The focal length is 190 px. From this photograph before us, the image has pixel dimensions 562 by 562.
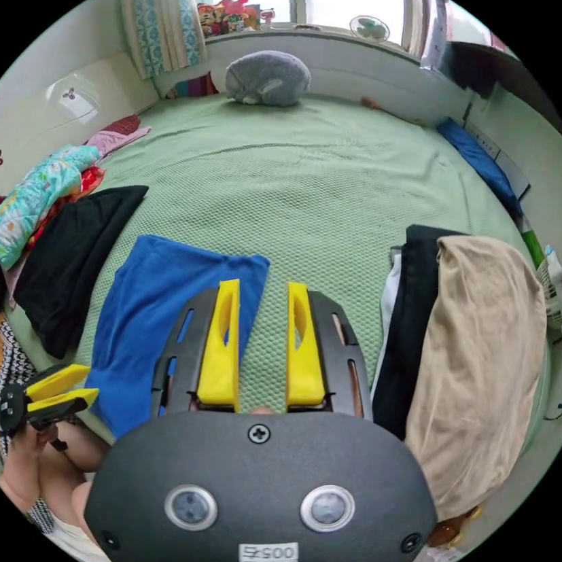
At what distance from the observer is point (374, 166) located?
0.435 m

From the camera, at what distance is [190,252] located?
0.289 m

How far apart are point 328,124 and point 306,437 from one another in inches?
36.18

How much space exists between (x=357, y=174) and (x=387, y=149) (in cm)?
31.6

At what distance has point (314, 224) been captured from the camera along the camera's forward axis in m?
0.344

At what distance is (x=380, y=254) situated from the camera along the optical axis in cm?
30.5

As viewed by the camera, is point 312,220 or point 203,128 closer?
point 312,220

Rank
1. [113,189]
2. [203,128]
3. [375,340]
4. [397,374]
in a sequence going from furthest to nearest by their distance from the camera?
[203,128] → [113,189] → [375,340] → [397,374]

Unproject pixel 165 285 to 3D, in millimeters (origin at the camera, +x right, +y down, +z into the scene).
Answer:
(-177, 5, 257)

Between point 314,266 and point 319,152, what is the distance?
40.1cm

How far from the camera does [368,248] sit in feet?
1.020

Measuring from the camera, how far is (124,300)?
245 mm

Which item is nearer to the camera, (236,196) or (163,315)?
(163,315)

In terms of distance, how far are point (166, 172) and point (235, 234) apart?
0.342m

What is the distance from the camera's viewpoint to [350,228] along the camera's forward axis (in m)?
0.334

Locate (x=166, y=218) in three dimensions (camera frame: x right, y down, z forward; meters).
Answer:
(-0.243, -0.137, 0.348)

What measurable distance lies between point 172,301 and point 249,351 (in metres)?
0.136

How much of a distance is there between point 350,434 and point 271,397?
0.209 metres

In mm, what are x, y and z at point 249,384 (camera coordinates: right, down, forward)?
(-40, 136, 227)

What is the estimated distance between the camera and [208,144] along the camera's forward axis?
1.660ft

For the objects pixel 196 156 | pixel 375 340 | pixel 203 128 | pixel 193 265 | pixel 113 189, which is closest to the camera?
pixel 375 340

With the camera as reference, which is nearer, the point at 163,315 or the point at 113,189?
the point at 163,315

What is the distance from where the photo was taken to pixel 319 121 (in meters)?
0.641
